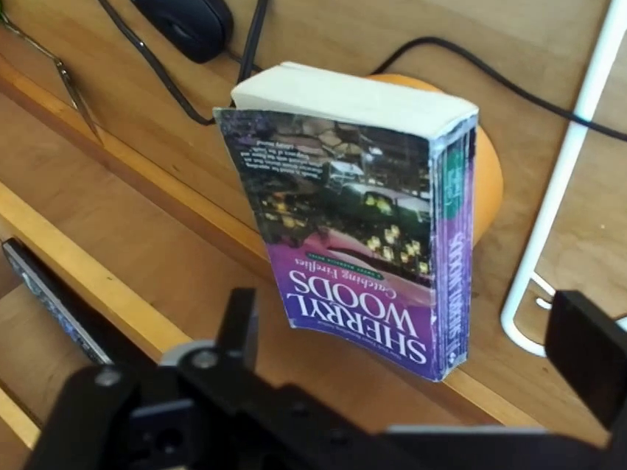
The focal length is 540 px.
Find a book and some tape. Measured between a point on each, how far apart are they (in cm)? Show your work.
Book: at (354, 225), depth ≈ 25.6 cm
Tape: at (488, 181), depth ≈ 27.6 cm
Offset in the image plane ≈ 7.5 cm
Depth offset = 27.6 - 25.6 = 2.0 cm
Straight-line distance = √(offset in the image plane² + depth offset²) = √(7.5² + 2.0²) = 7.8 cm
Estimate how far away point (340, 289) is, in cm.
30.1
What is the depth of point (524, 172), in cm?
27.0
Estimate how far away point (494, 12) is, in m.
0.231
